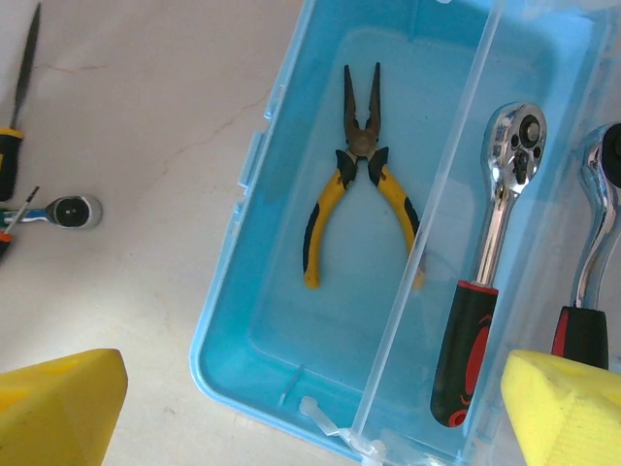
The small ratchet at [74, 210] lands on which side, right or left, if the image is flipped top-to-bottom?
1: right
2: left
2
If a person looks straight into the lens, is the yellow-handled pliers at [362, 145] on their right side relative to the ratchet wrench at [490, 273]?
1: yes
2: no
1
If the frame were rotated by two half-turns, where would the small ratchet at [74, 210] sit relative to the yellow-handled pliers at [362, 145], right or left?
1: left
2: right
1
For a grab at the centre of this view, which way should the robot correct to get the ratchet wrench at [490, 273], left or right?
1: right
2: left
1
